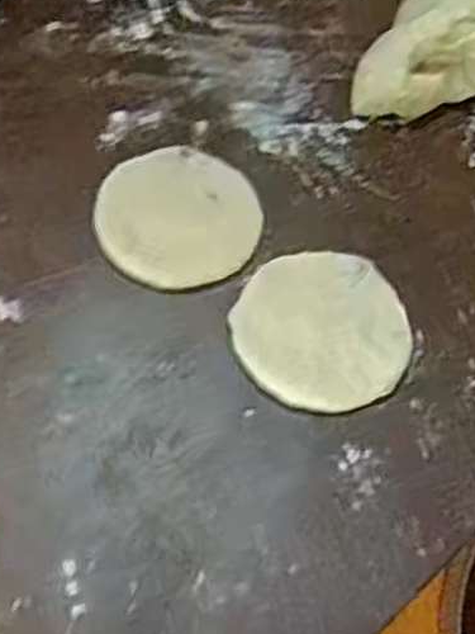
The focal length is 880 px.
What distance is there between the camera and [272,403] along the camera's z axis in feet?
1.598

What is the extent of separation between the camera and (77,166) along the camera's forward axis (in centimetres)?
57.2

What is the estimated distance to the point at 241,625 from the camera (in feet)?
1.373

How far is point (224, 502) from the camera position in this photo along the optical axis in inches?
17.80

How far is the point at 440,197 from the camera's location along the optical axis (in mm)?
589

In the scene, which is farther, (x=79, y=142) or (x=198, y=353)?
(x=79, y=142)

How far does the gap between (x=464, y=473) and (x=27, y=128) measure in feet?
1.139

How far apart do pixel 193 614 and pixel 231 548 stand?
39 millimetres

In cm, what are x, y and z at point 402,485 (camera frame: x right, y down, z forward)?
(8.7, 8.9, 46.8)

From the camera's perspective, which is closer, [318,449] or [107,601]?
[107,601]

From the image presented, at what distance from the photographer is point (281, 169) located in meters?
0.587

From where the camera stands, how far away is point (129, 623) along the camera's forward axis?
0.412 metres

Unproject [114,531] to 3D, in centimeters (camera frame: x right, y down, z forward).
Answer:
(-6.2, 10.9, 43.8)

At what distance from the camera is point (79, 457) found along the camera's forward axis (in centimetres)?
46.0

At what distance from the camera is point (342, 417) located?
486mm

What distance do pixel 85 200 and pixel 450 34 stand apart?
263mm

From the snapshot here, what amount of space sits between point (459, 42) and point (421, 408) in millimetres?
259

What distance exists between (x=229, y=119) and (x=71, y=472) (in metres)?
0.274

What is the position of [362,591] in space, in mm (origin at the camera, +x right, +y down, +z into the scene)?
(62, 137, 434)

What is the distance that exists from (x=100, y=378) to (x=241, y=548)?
12.4cm

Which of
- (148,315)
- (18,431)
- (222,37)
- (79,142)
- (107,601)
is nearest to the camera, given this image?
(107,601)

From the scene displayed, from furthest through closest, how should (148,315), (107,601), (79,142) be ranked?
(79,142) → (148,315) → (107,601)
